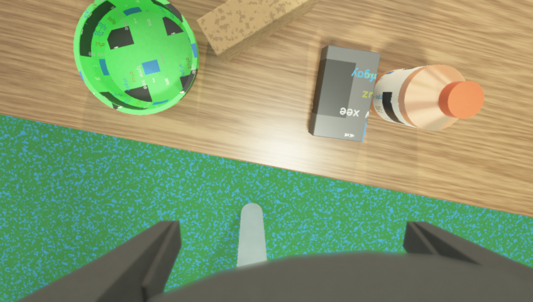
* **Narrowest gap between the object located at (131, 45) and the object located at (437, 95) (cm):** 19.9 cm
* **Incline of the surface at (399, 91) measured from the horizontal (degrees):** 90 deg
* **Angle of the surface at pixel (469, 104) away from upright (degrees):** 90 deg
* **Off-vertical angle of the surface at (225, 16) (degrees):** 90 deg
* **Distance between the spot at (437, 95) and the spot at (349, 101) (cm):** 9.8 cm
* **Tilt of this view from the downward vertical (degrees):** 12 deg
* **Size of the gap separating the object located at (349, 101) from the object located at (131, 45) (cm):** 13.4 cm
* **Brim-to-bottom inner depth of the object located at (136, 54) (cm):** 4.1 cm
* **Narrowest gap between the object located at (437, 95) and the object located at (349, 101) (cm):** 0.6 cm
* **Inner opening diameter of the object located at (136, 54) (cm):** 11.1 cm
